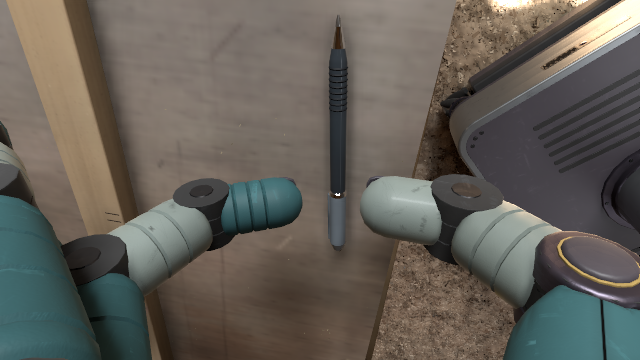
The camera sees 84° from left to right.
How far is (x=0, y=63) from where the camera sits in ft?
0.691

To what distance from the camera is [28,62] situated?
18.9cm

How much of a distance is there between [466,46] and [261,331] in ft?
2.696

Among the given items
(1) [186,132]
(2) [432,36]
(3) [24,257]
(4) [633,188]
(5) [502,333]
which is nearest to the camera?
(3) [24,257]

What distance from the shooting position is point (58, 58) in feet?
0.607

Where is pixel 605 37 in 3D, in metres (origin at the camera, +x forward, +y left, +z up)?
(0.583, -0.470, 0.235)

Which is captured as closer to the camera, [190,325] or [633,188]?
[190,325]

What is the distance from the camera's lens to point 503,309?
1278 mm

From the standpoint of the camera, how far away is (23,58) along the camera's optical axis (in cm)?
20.6

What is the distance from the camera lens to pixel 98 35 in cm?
19.2

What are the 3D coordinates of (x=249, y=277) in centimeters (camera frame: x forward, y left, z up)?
(27.2, 5.4, -7.5)

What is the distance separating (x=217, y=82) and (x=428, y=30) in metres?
0.112

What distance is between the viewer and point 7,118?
9.09 inches

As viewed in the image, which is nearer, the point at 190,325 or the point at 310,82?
the point at 310,82

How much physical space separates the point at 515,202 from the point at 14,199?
81.0cm

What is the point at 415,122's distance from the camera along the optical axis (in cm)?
18.9

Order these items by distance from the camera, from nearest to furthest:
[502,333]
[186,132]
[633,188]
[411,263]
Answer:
[186,132] → [633,188] → [411,263] → [502,333]

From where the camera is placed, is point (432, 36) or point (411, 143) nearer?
point (432, 36)

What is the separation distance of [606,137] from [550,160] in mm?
94

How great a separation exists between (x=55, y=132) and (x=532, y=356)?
0.254 meters

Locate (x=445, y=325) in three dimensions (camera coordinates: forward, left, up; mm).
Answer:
(1368, -485, -562)

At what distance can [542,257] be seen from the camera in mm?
121
